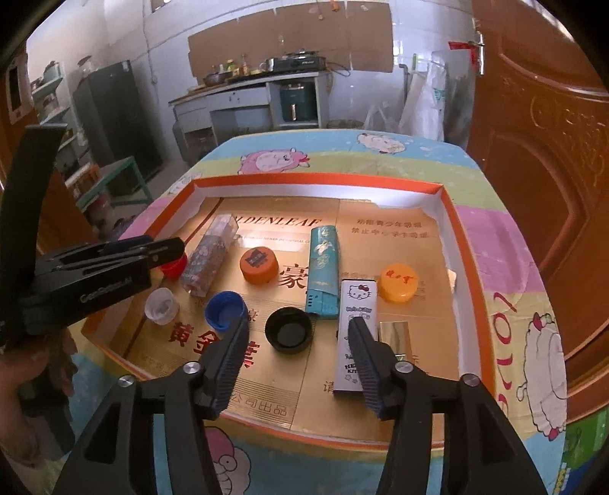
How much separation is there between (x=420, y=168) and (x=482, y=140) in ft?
1.99

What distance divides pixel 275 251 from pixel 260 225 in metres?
0.04

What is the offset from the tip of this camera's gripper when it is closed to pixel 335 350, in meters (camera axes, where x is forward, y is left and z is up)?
(0.013, -0.021, -0.021)

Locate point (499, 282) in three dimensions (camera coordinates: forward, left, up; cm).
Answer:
(15.6, -18.1, -2.0)

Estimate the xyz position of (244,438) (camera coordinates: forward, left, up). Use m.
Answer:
(0.108, 0.033, -0.106)

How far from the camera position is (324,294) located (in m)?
0.15

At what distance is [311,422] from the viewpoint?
0.11 metres

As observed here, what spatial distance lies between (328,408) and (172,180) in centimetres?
239.0

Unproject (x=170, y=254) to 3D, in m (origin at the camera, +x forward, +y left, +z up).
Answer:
(0.164, 0.102, 0.004)

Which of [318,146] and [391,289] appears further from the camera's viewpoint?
[318,146]

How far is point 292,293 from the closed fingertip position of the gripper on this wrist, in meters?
0.05

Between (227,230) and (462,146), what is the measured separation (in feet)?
4.72

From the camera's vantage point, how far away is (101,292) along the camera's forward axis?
0.279ft

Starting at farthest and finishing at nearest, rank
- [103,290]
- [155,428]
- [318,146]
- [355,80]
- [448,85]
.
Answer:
[355,80], [448,85], [318,146], [155,428], [103,290]

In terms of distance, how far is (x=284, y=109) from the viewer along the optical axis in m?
1.40

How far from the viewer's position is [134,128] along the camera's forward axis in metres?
1.78

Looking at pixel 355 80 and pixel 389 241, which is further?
pixel 355 80

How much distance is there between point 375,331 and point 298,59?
61.59 inches

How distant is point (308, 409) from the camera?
11.8 cm

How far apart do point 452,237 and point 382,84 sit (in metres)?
1.86

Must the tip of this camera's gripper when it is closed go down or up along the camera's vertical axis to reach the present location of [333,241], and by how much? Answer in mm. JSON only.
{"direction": "up", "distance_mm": 51}

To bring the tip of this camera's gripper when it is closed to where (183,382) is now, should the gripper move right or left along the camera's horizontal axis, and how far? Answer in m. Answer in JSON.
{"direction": "left", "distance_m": 0.042}

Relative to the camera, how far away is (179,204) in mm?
251

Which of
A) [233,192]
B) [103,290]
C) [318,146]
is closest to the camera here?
[103,290]

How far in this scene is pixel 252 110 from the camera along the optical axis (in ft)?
5.23

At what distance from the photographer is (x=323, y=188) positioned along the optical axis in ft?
0.80

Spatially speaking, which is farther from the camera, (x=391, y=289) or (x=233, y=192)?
(x=233, y=192)
